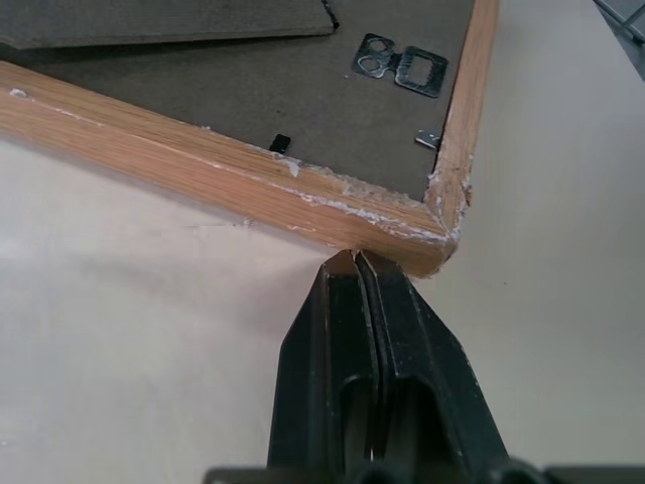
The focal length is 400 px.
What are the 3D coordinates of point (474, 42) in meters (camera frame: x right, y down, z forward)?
(0.049, -0.065, 0.126)

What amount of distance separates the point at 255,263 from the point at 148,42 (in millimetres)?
68

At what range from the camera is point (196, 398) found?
0.09 meters

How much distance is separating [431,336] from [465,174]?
4.9 cm

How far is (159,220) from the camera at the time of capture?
0.363 feet

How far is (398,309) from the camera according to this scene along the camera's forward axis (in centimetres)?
6.9

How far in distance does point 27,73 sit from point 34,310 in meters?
0.06

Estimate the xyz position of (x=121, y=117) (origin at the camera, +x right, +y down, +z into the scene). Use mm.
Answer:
(-48, -30, 94)

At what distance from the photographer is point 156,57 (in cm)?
11.3

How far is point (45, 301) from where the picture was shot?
0.10m

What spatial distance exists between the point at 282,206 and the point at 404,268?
0.110ft

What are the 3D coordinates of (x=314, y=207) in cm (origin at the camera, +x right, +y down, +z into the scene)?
(-0.2, -0.8, 9.1)

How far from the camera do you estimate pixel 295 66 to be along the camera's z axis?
0.388 feet

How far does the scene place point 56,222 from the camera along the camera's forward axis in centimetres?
10.7

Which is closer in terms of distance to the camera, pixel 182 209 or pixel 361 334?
pixel 361 334

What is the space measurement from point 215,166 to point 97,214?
0.04 m

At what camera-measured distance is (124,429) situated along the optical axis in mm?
88

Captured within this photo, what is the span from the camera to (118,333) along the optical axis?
0.10 m

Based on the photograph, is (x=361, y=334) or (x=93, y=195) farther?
(x=93, y=195)
